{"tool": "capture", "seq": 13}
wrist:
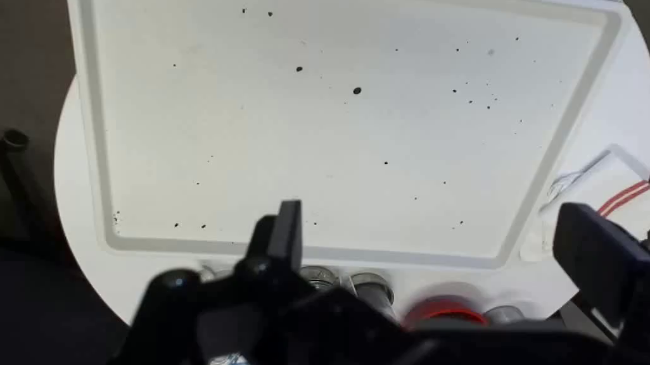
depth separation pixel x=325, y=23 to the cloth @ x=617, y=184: 155 mm
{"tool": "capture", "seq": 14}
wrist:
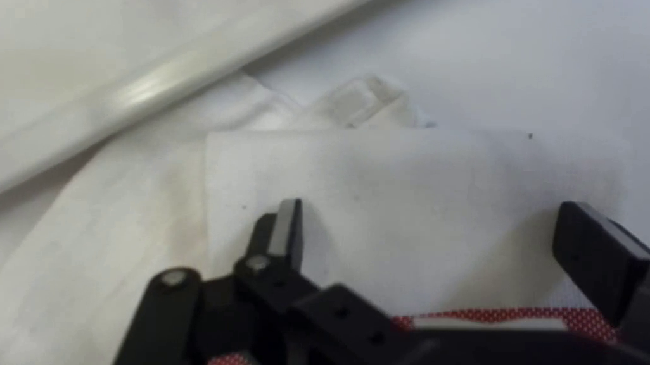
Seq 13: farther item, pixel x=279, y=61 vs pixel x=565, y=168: Pixel x=565, y=168
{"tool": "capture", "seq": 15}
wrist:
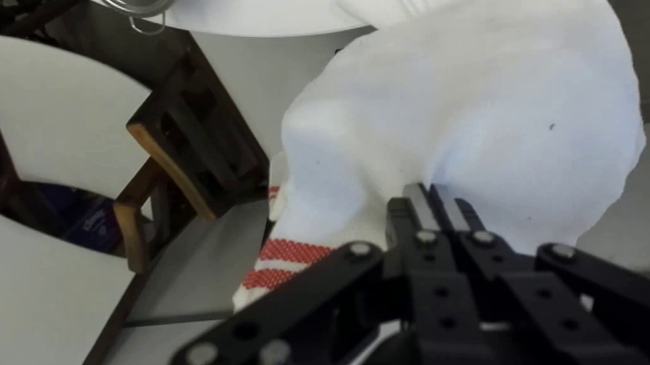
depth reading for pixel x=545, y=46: 187 mm
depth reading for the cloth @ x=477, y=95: 175 mm
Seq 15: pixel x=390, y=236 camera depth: 148 mm
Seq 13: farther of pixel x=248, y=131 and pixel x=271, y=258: Pixel x=248, y=131
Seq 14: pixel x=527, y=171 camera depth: 164 mm
